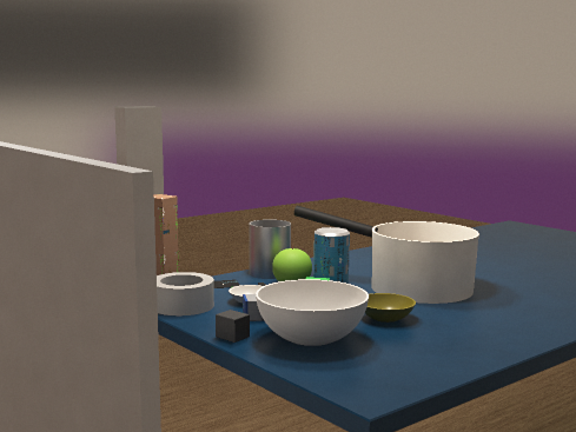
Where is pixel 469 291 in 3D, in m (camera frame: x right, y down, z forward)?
(0.338, 0.141, 1.415)

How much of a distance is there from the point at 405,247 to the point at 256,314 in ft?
1.00

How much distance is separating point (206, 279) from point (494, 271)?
0.64 meters

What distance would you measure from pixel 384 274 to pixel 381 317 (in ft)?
0.57

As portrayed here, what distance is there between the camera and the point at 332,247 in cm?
138.7

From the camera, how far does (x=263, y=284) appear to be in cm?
147.1

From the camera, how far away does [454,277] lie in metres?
1.38

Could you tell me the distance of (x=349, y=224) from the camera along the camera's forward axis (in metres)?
1.50

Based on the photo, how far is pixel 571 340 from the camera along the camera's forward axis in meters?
1.19

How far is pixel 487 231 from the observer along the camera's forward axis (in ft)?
6.71

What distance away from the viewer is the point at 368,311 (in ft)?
4.13

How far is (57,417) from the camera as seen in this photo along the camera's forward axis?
2.764 ft

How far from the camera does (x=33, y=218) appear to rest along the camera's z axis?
82.6cm

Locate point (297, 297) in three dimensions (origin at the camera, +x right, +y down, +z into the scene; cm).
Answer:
(1.6, 13.5, 125.6)

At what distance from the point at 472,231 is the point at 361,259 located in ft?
1.04

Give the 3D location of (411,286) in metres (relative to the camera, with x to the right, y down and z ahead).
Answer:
(0.225, 0.129, 1.380)
